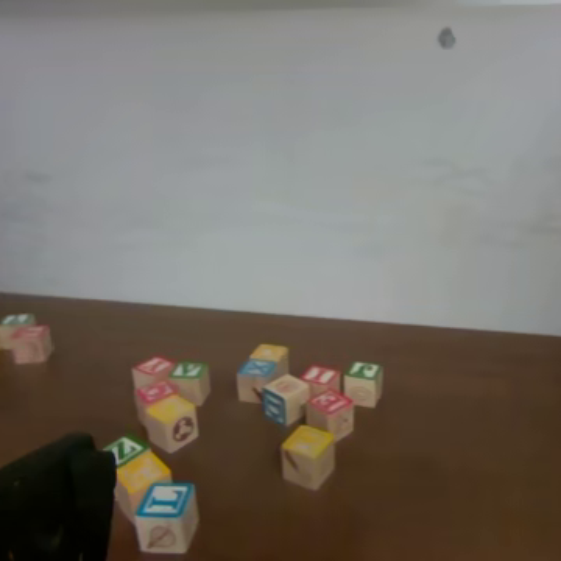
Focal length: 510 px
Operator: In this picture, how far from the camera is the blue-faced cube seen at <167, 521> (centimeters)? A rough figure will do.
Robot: It's about 31 centimetres away.
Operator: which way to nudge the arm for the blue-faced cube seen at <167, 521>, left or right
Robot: Left, I think.
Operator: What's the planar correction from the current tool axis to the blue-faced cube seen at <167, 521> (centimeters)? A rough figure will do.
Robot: It's 11 centimetres left and 20 centimetres down in the gripper's frame.
